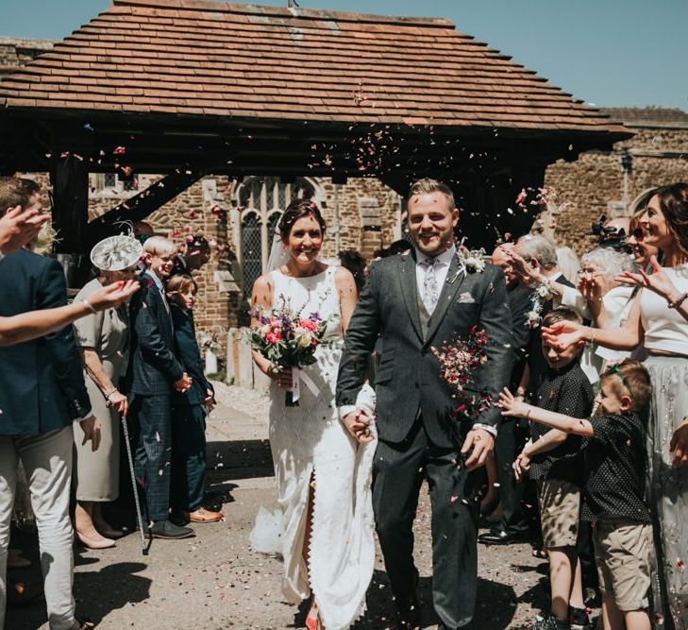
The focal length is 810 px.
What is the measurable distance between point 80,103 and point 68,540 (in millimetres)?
4772

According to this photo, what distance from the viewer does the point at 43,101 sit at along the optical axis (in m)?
7.57

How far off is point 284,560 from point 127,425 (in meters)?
2.40

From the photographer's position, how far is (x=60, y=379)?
14.0ft

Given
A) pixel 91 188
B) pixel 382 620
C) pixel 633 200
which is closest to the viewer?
pixel 382 620

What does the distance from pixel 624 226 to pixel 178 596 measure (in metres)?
4.38

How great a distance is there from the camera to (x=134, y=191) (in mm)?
22062

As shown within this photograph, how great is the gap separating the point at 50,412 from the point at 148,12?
6.90m

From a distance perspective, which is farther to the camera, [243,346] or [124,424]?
[243,346]

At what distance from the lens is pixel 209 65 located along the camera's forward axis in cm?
904

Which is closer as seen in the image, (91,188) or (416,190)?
(416,190)

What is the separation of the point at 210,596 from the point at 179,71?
5.78 metres

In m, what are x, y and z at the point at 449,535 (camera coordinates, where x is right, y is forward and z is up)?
(0.55, 4.18, -1.14)

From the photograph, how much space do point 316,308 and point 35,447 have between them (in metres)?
1.79

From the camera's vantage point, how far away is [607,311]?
17.4ft

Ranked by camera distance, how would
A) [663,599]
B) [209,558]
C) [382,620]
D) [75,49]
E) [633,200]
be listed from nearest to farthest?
[663,599]
[382,620]
[209,558]
[75,49]
[633,200]

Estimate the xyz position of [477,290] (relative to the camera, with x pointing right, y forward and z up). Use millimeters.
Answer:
(704, 4281, 130)

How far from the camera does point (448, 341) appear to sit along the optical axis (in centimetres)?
424

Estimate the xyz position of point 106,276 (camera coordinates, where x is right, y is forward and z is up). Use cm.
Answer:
(-176, 599, 29)

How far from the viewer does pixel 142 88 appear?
8.26 m

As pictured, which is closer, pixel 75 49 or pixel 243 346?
pixel 75 49

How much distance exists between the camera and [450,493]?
4.18m

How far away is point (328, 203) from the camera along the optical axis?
25234 mm
